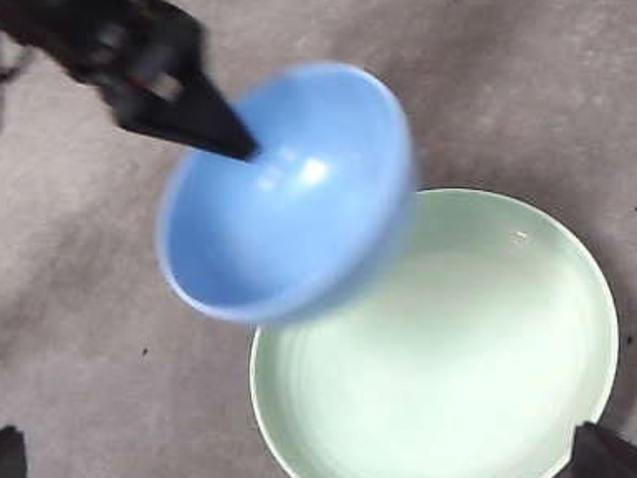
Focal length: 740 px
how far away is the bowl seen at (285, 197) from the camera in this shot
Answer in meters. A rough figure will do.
0.42 meters
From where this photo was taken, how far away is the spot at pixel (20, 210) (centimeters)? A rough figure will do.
63 centimeters
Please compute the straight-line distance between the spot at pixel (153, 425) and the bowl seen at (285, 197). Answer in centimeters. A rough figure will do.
17 centimeters
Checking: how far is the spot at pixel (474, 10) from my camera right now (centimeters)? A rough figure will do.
56 centimeters
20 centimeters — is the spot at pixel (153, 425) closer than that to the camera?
No
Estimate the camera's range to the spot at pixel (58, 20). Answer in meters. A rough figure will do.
0.34 meters
